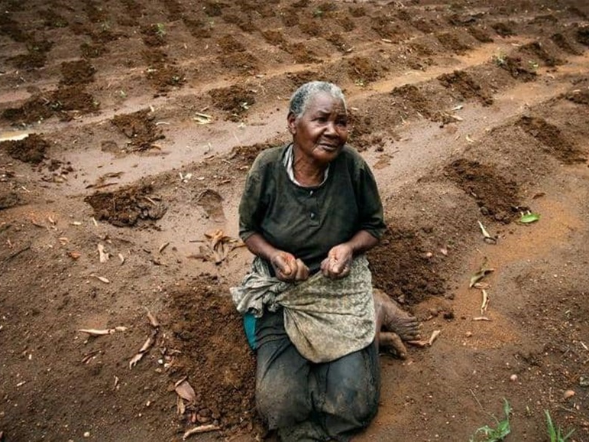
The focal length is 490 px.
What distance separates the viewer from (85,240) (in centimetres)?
347

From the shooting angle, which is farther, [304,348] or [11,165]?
[11,165]

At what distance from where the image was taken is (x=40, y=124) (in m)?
5.37

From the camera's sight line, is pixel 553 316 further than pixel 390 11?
No

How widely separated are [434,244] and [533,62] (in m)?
4.87

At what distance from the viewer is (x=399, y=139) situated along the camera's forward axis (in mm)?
5176

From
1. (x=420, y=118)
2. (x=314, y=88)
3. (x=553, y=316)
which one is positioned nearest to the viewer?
(x=314, y=88)

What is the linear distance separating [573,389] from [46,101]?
18.7 ft

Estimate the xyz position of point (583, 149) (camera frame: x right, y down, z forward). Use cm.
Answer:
(297, -73, 483)

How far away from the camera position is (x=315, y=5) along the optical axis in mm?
9095

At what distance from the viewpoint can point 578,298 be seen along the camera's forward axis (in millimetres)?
3107

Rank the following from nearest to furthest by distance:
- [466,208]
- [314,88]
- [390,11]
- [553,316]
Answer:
[314,88]
[553,316]
[466,208]
[390,11]

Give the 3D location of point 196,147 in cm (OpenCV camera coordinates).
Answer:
(-99, -75, 508)

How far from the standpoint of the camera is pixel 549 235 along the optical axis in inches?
147

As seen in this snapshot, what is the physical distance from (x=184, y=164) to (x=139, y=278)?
72.3 inches

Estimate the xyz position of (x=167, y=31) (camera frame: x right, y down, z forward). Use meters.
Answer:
(-1.89, -2.83, 7.45)

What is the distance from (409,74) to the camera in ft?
21.3

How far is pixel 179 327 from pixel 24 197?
1.96 m

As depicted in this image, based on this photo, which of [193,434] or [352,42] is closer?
[193,434]

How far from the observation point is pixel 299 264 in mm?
2217

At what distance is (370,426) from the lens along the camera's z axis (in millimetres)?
2407

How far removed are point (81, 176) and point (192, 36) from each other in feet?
11.9

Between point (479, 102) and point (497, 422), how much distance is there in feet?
14.7
